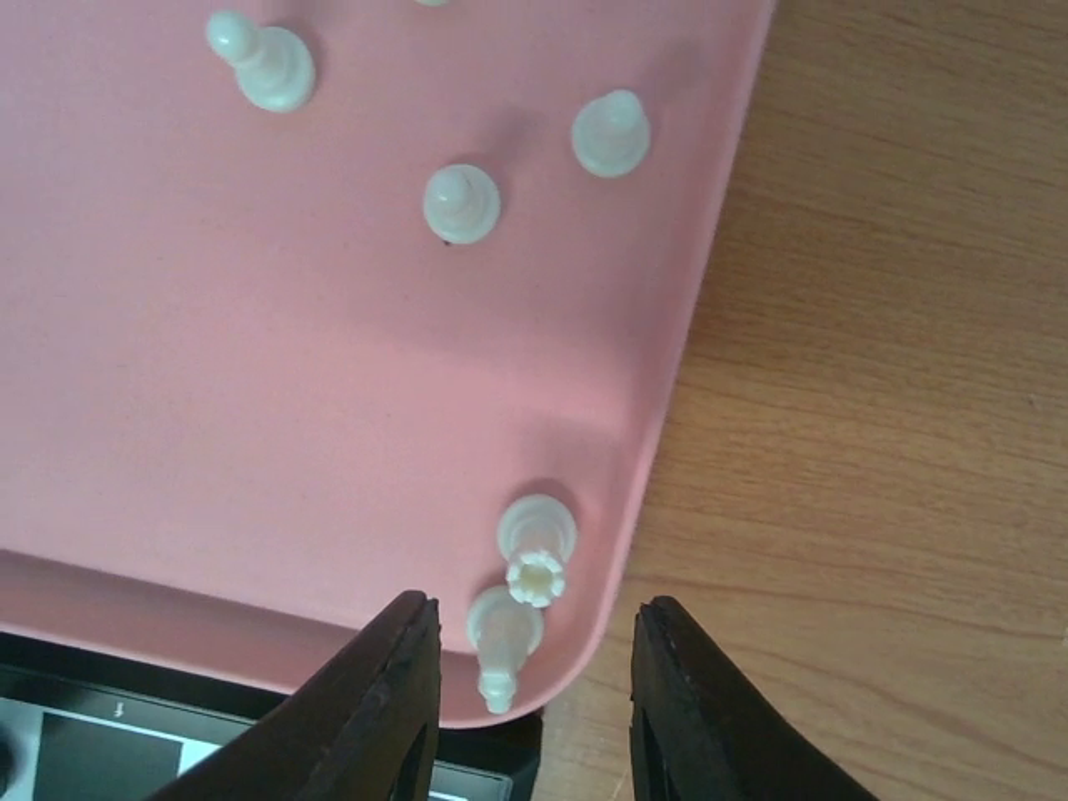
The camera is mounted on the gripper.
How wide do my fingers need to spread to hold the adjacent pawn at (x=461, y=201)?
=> 1.6 cm
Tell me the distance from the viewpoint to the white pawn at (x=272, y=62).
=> Roughly 12.6 cm.
